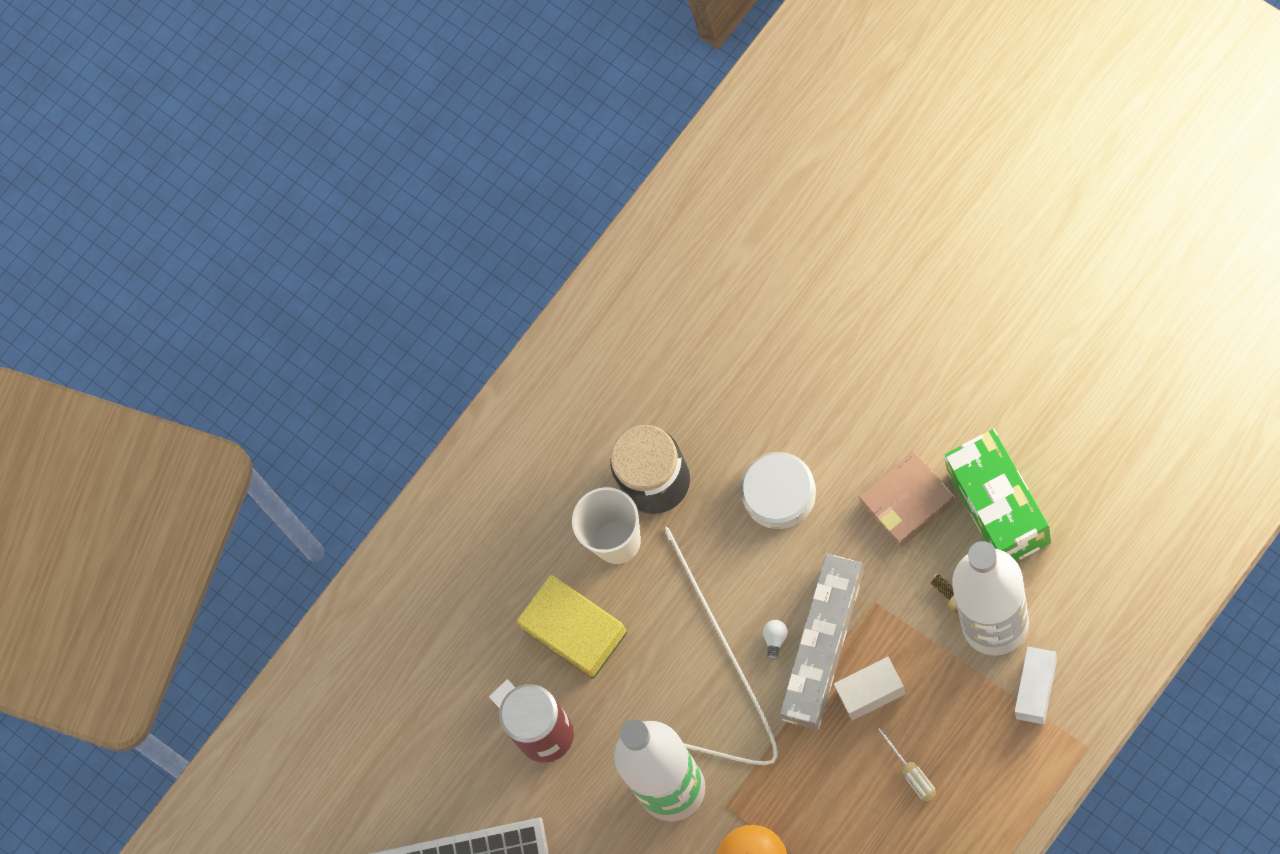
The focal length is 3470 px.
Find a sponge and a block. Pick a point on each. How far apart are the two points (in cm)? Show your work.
Sponge: pixel (572, 626), depth: about 395.1 cm
Block: pixel (870, 688), depth: about 387.8 cm
Offset across the image: about 34.1 cm
Depth offset = 395.1 - 387.8 = 7.3 cm
Distance = sqrt(offset across the image^2 + depth offset^2) = sqrt(34.1^2 + 7.3^2) = 34.9 cm
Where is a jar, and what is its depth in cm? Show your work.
Location: (650, 468)
Edges: (618, 484), (681, 453)
Apparent span = sqrt((681 - 618)^2 + (484 - 453)^2) = 70 px
Physical span: about 7.9 cm
Depth = focal length * physical span / apparent span = 3470 * 7.9 / 70 = 391.6 cm
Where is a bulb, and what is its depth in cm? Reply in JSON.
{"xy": [774, 637], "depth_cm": 392.8}
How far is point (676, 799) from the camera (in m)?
3.809
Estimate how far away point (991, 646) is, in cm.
387.0
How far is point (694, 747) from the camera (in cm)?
392.4
